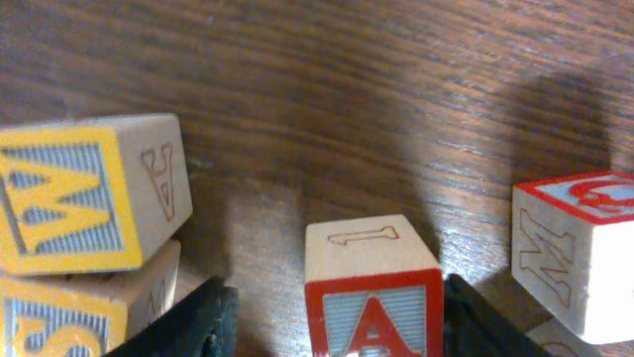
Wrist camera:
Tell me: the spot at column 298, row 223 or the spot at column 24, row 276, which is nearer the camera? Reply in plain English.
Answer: The spot at column 24, row 276 sits closer.
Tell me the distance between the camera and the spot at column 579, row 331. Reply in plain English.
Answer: Close to 2.9 inches.
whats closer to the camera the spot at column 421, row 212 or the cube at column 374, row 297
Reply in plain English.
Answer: That would be the cube at column 374, row 297.
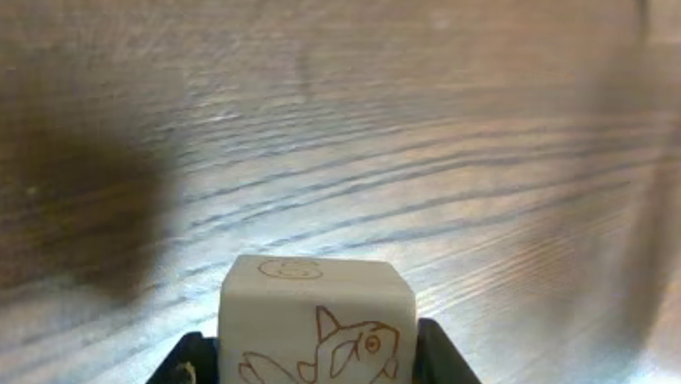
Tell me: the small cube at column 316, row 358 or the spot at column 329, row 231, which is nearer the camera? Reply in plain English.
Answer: The small cube at column 316, row 358 sits closer.
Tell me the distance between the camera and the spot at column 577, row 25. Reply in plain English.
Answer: Close to 9.2 inches.
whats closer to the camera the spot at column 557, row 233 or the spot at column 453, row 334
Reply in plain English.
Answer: That would be the spot at column 453, row 334.
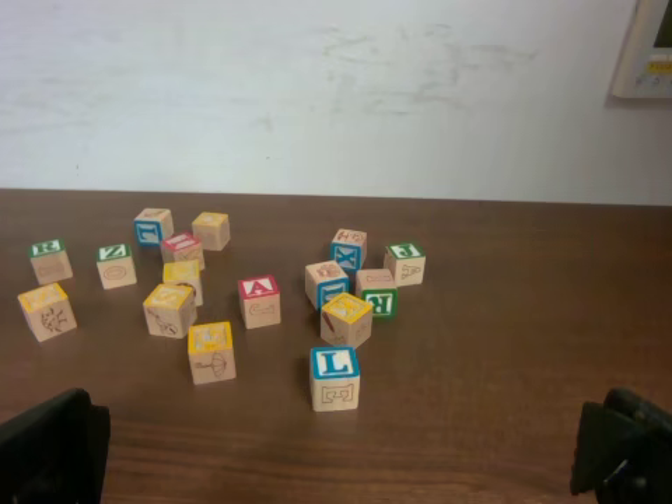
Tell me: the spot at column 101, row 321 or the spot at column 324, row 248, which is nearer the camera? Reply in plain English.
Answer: The spot at column 101, row 321 sits closer.
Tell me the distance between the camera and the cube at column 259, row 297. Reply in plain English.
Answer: Close to 14.5 inches.
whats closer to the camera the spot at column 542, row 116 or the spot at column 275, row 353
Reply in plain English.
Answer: That would be the spot at column 275, row 353.
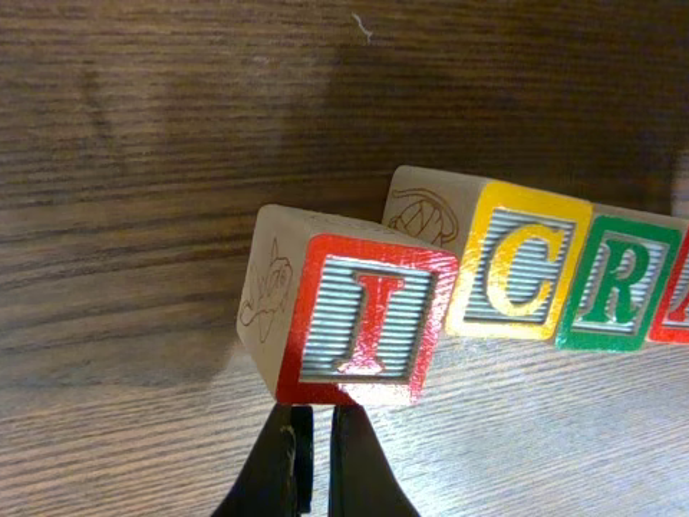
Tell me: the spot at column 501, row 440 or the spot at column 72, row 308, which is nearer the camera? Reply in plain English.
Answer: The spot at column 72, row 308 sits closer.
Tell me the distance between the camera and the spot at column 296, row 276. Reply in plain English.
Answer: Close to 3.0 inches.
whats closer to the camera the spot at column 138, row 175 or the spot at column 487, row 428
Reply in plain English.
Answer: That would be the spot at column 138, row 175.
